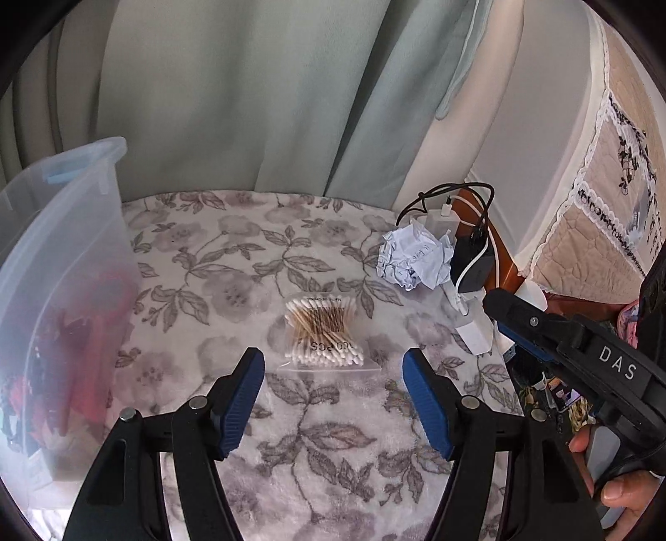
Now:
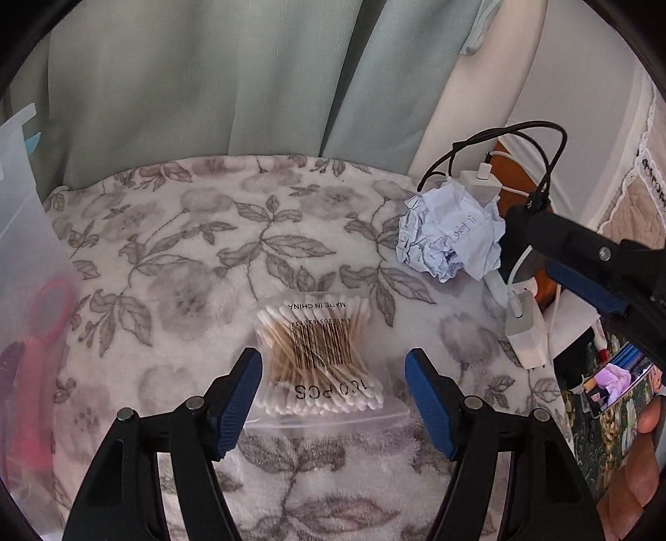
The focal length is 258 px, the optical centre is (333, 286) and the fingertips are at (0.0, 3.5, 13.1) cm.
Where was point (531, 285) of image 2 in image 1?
[480, 294]
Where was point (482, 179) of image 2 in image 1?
[444, 216]
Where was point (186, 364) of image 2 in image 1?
[236, 336]
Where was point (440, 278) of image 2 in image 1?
[406, 288]
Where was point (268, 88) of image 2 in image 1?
[288, 141]
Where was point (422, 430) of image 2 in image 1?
[391, 383]
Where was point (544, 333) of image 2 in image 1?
[489, 329]
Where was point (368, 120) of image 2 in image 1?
[362, 167]
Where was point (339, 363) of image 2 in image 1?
[336, 331]
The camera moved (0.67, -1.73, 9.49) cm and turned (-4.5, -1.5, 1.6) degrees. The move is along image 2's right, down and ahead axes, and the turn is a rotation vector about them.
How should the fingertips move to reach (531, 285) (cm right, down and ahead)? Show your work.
Same point in image 1: (480, 294)
Lens distortion: too large to triangulate
Depth ~ 19.7 cm
Right of the camera ~ 19.5 cm
Down from the camera ~ -0.1 cm
Offset = (right, down, depth) - fingertips = (19.5, -0.1, 19.7) - (0.0, 3.5, 13.1) = (19.5, -3.6, 6.6) cm
Would closing now pinch that exact spot? no
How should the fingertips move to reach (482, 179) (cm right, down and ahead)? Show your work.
Same point in image 1: (444, 216)
Lens distortion: too large to triangulate
Depth ~ 21.3 cm
Right of the camera ~ 15.2 cm
Down from the camera ~ -10.8 cm
Offset = (right, down, depth) - fingertips = (15.2, -10.8, 21.3) - (0.0, 3.5, 13.1) = (15.2, -14.3, 8.2) cm
Would closing now pinch that exact spot? no
